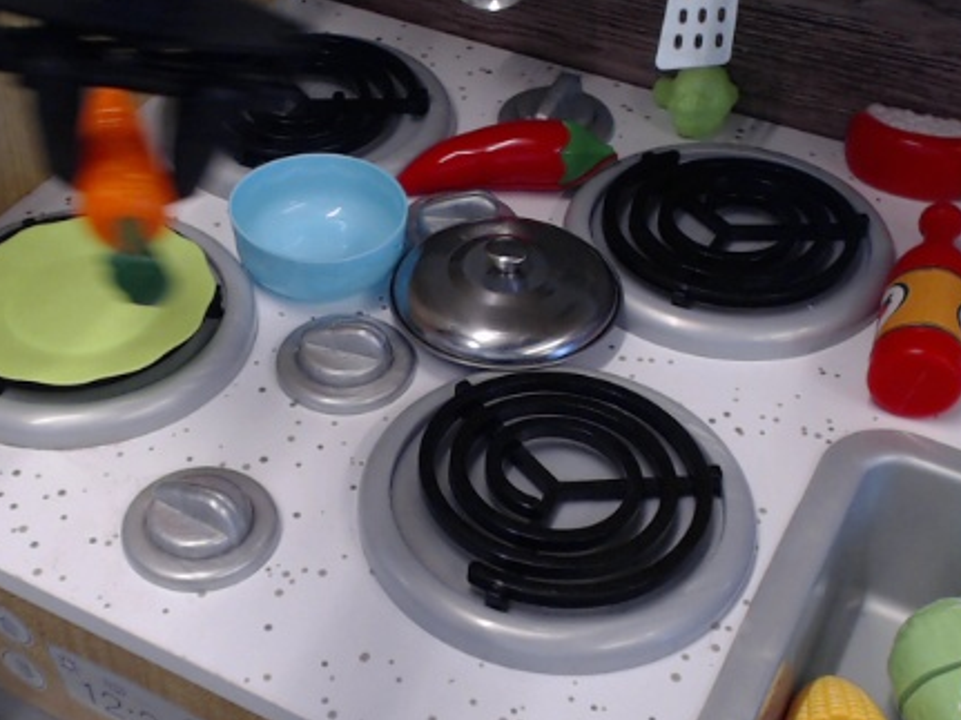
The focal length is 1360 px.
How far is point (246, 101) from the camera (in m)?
0.431
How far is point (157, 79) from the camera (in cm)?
41.9
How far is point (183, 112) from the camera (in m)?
0.427
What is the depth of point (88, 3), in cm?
39.7
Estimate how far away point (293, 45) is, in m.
0.413
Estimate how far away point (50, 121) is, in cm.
41.6
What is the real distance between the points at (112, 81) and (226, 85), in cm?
3.5
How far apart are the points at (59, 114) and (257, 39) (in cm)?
6.5
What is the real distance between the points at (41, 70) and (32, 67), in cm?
0.3
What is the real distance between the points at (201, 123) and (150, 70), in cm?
2.2
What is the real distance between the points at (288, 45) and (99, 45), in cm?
5.8
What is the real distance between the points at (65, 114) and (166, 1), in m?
0.052
